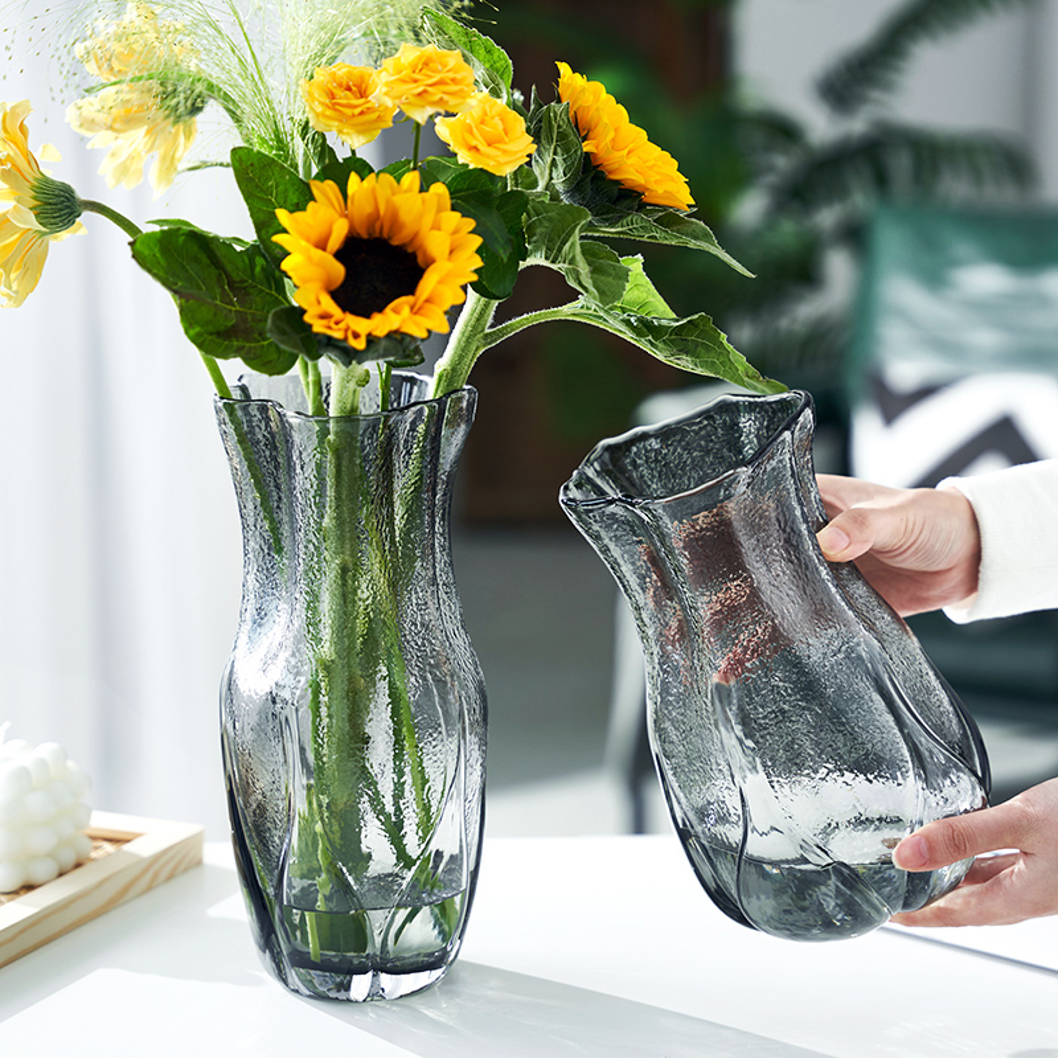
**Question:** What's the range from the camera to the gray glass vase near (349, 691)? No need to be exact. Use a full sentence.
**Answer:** The gray glass vase near (349, 691) lies at roughly 915 millimetres from the camera.

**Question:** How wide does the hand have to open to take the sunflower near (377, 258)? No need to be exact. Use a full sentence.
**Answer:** For the sunflower near (377, 258), the width is 86 millimetres.

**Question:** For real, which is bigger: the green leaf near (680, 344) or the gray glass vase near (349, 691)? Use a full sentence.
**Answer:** Measured along its longest side, the larger of the green leaf near (680, 344) and the gray glass vase near (349, 691) is the gray glass vase.

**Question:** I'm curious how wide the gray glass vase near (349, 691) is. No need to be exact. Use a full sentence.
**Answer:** The real-world width of the gray glass vase near (349, 691) is close to 126 millimetres.

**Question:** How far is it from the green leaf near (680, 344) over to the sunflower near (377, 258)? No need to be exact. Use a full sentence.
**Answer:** The distance from the green leaf near (680, 344) to the sunflower near (377, 258) is 162 millimetres.

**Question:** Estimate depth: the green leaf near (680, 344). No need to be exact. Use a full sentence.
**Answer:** The green leaf near (680, 344) appears at a camera distance of 928 millimetres.

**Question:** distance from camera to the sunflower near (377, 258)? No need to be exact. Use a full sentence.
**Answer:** In camera coordinates, the sunflower near (377, 258) has a depth of 855 millimetres.

